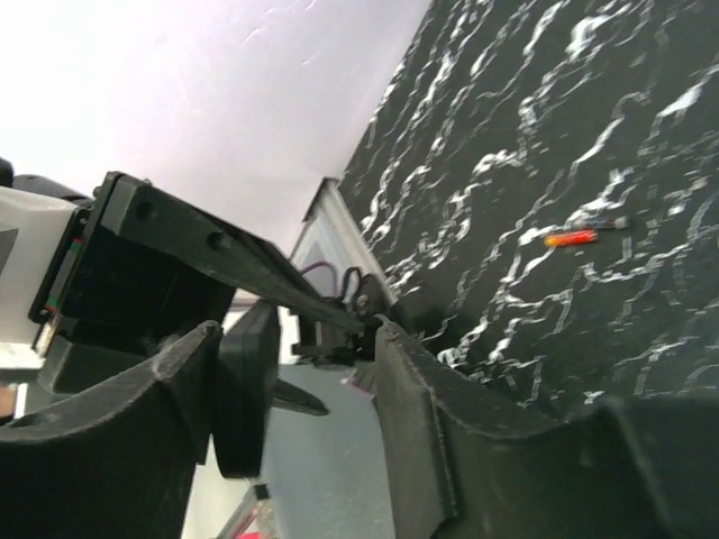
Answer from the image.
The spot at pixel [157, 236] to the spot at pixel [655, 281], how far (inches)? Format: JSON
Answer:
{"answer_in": 14.8}
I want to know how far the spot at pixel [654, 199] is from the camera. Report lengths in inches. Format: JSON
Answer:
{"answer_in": 15.9}
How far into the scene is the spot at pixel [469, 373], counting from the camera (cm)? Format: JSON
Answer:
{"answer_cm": 53.9}
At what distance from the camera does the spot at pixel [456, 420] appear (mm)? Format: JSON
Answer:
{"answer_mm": 71}
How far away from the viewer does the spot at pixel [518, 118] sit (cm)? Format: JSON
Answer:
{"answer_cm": 52.4}
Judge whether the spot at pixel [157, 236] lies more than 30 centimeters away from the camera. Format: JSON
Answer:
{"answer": false}
